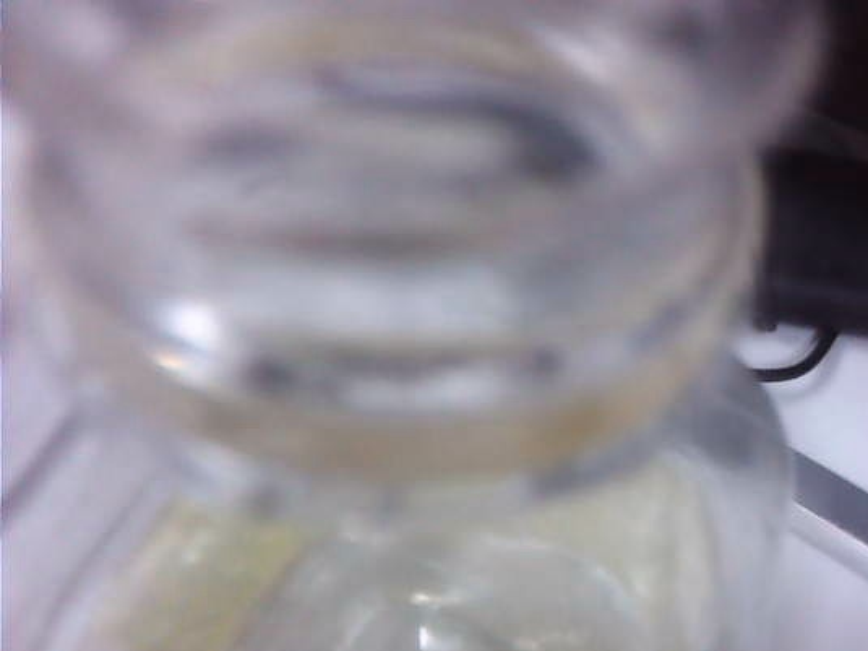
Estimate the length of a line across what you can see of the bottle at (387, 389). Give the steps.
Actual size ≈ 21.9 cm
Edge pixels: (13, 389), (758, 389)
Size in pixels = 758 - 13 = 745 px
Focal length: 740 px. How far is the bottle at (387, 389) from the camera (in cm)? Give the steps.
Depth = focal length * actual size / size in pixels = 740 * 21.9 / 745 = 21.8 cm
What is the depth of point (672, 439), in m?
0.221
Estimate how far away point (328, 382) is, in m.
0.223
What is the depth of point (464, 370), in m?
0.229
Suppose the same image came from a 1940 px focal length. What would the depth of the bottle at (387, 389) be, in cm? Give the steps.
Depth = focal length * actual size / size in pixels = 1940 * 21.9 / 745 = 57.0 cm
